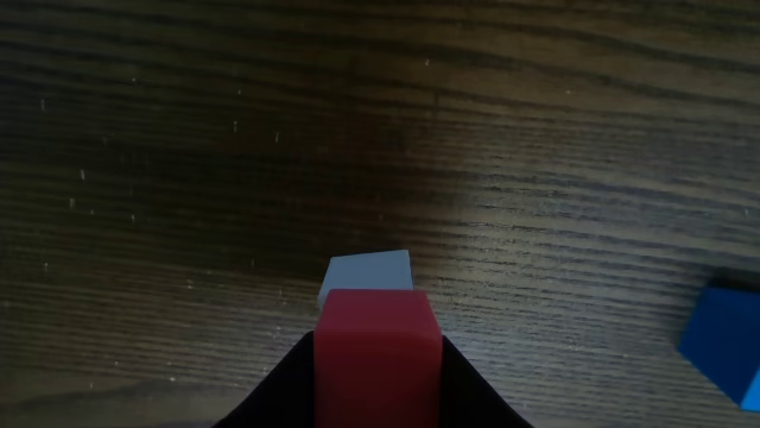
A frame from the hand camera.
Suppose both were swapped for identical balls at the same spots. Which ball would appear tinier, the pale grey cube located at (369, 272) or the red cube located at (379, 350)?
Answer: The pale grey cube.
To bring the camera into contact with one of the pale grey cube located at (369, 272) or the red cube located at (379, 350), which needs more travel?
Answer: The pale grey cube.
